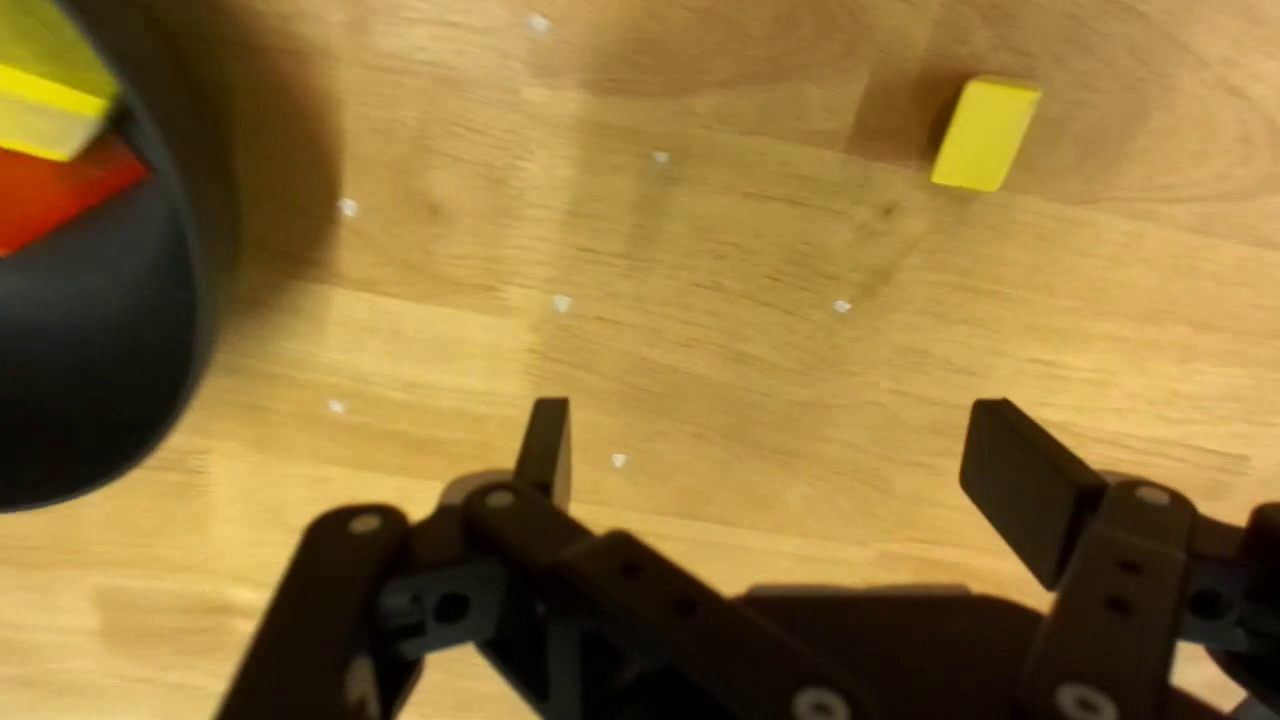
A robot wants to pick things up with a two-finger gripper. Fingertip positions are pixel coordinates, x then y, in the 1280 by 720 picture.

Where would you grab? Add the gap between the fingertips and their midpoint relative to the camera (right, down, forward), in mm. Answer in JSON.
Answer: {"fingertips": [[891, 112], [1031, 138]], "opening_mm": 44, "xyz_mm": [94, -70, 215]}

